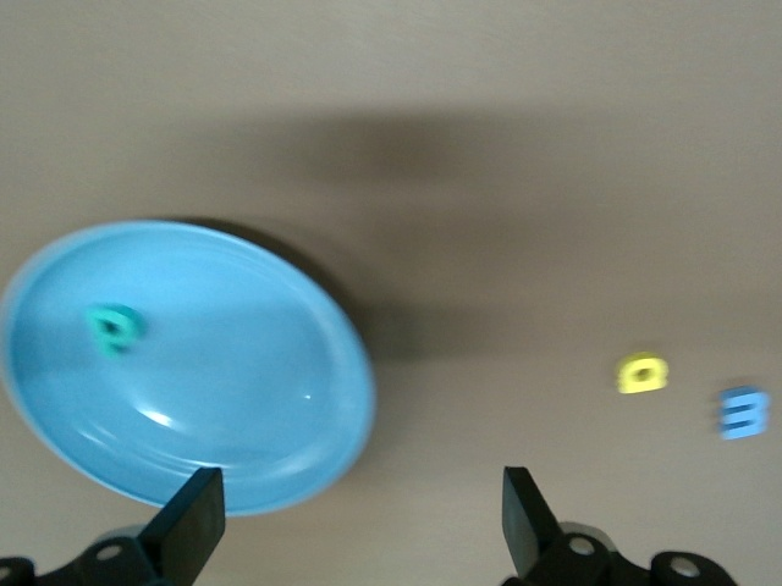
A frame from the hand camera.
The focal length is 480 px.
As seen by the hand camera, should the hand move up or down to line up on the blue plate near [183, 368]?
Up
Relative to my gripper, is the teal letter near [114, 327] on the left or the right?
Left
How far must the end effector move forward until its tips are level with the blue plate near [183, 368]? I need it in inches.
4 inches
By how much, and which way, is the medium-blue plate near [220, 404] off to the side of the gripper? I need it in inches.
Left: 4 inches
Determine if the end effector, advanced 2 inches along its pointing direction, would still be short of the teal letter near [114, 327].
Yes
remaining TCP advance to the medium-blue plate near [220, 404]? I need it in inches.
5 inches
What's the sideways correction so the jaws line up with the blue plate near [183, 368]? I need it in inches.
Left: 4 inches
